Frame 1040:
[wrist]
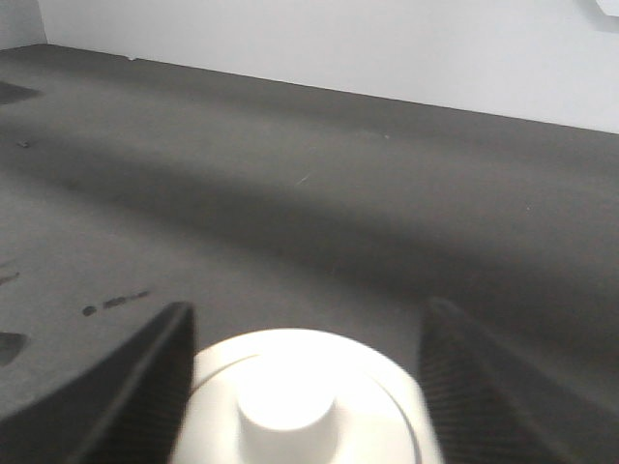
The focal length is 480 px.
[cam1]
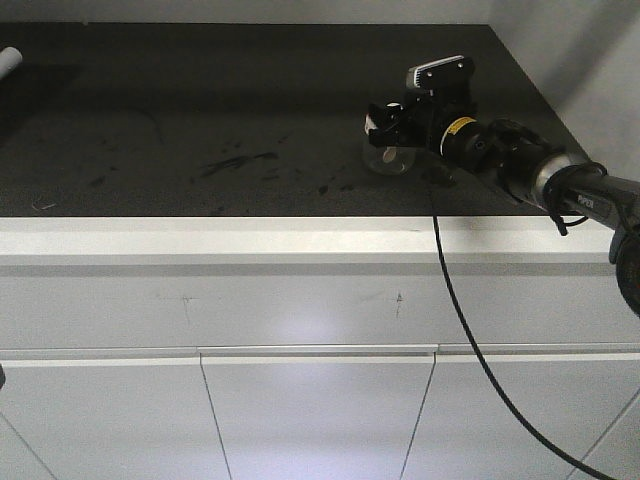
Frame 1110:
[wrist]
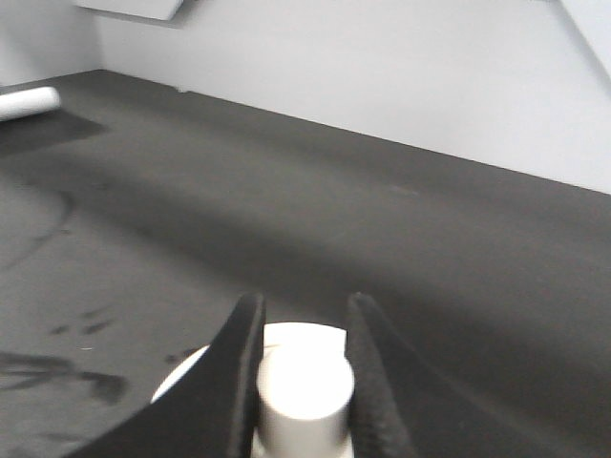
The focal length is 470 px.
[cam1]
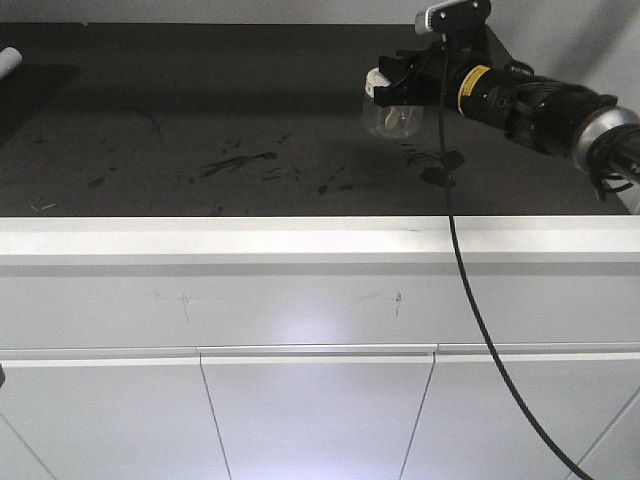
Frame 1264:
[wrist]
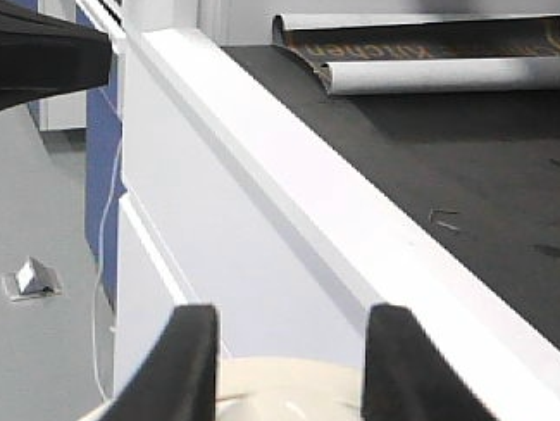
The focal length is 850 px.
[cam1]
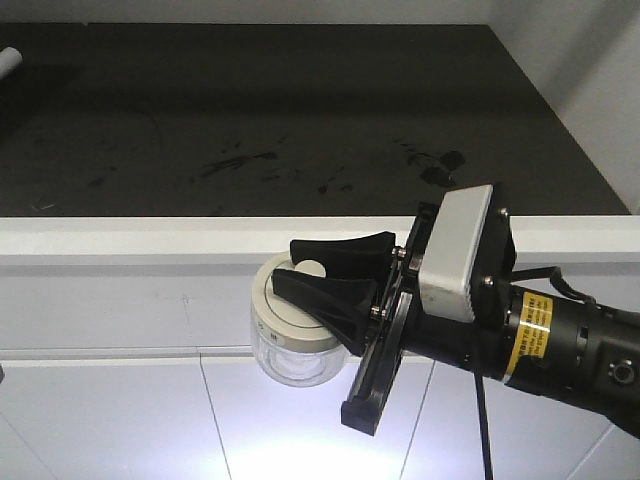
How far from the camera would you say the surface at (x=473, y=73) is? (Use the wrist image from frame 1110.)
~0.658m
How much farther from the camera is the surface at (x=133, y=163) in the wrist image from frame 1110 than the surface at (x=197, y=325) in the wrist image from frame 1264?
0.517m
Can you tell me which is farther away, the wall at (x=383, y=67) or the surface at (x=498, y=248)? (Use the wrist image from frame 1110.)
The wall at (x=383, y=67)
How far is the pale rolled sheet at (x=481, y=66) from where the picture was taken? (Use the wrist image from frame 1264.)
~0.870m
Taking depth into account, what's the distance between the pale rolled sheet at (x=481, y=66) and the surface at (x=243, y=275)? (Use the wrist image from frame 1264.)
~0.349m
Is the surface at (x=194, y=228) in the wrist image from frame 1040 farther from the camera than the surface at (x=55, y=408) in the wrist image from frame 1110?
Yes
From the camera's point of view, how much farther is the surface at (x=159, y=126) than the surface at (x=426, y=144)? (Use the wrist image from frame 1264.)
~0.167m
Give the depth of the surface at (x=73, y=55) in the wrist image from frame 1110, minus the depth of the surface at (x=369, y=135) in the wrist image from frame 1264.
0.264m
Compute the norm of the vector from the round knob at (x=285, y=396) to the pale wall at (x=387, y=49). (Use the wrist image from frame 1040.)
~0.632m
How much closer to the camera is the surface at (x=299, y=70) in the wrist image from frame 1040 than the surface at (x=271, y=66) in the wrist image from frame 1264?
0.157m
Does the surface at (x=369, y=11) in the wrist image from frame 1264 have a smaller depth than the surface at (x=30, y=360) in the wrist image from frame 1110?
No
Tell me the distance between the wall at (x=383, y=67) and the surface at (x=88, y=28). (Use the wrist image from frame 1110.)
~0.688m
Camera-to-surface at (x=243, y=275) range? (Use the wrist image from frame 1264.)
~0.718m
